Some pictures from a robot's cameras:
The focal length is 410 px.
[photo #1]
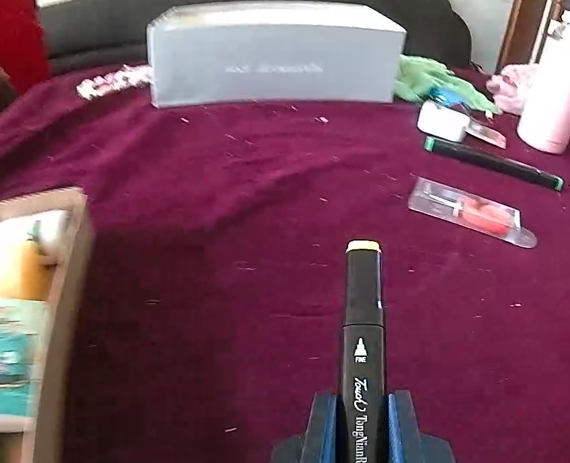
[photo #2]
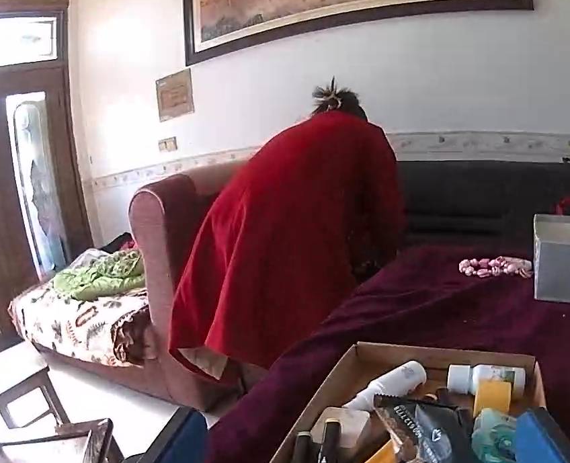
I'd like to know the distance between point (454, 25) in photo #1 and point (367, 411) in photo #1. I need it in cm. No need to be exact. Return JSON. {"answer_cm": 164}
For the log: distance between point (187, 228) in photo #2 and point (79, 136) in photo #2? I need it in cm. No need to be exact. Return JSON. {"answer_cm": 220}
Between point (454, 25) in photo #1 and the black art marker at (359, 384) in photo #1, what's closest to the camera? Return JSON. {"answer": "black art marker at (359, 384) in photo #1"}
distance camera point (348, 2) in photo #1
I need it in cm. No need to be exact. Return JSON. {"answer_cm": 133}
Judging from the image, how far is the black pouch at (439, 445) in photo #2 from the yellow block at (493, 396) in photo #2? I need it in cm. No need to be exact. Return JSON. {"answer_cm": 12}
